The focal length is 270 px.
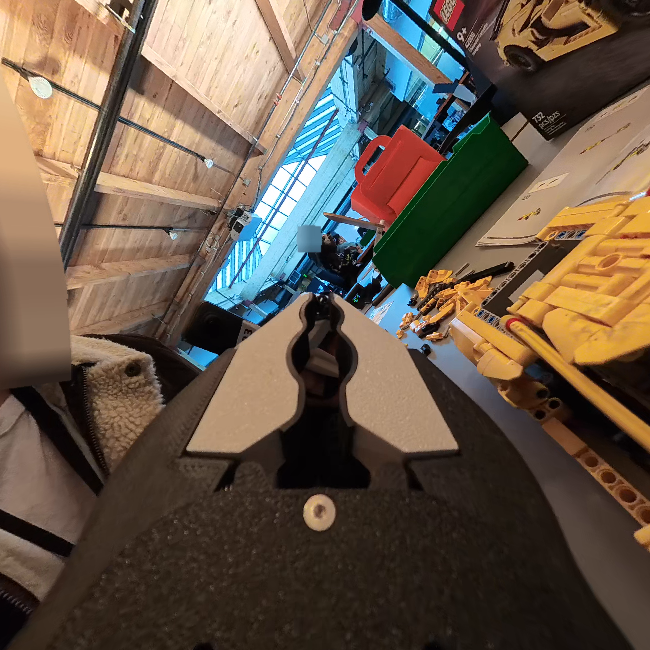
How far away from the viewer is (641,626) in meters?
0.08

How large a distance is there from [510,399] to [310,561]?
0.13m

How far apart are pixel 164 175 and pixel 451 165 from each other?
4.35 meters

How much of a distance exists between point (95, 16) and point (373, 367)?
3100 millimetres

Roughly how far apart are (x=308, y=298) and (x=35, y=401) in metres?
0.34

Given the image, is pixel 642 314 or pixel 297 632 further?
pixel 642 314

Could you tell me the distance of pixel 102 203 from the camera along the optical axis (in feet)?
10.19

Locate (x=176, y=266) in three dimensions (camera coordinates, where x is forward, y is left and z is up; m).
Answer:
(4.656, 2.541, 0.997)

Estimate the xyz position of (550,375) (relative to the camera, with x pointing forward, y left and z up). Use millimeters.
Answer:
(137, -113, -25)

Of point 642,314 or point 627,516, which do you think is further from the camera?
point 627,516

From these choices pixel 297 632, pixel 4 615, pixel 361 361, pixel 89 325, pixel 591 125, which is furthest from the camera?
pixel 89 325

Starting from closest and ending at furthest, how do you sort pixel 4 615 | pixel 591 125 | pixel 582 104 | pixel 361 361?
pixel 361 361, pixel 4 615, pixel 591 125, pixel 582 104

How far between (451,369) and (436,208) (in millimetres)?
330

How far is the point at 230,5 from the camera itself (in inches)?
112.85

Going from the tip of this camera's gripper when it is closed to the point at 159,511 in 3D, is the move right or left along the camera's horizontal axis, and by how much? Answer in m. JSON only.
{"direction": "left", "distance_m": 0.032}

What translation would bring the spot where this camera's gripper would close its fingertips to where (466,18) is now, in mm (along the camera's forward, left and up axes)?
(212, -189, 395)

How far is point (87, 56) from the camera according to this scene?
2.14m

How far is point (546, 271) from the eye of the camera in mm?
178

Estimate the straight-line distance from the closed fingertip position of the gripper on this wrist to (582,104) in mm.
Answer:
466

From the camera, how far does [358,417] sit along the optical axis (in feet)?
0.23

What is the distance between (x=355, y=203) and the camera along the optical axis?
1.09 meters

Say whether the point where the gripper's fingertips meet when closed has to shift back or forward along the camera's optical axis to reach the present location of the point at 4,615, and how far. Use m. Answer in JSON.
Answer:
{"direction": "forward", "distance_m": 0.031}

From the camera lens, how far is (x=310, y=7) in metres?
3.83

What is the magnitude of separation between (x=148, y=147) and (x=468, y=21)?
3.97 m

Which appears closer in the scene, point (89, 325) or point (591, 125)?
point (591, 125)

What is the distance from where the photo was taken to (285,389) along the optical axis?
0.261ft

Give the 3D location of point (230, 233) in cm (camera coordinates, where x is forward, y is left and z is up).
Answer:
(491.0, 170.4, 164.9)
